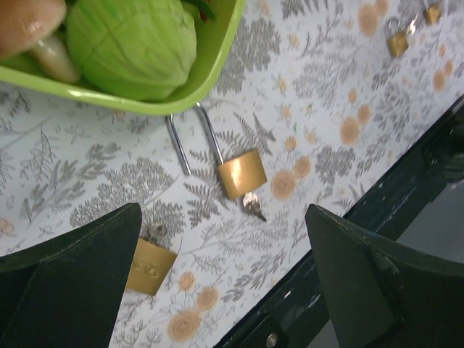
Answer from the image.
left or right of the jaws: the green basket near 201,75
Left.

What side-to-side motion aligns the claw with the key near 251,206? [cm]
Right 3.3 centimeters.

How far would the fingers have to move in a straight line to touch the thin silver rod near 172,137? [cm]
18.0 centimeters.

If the gripper moves 30 centimeters in the direction it points, is it still short of the key near 251,206, or not? (yes/no)
No.

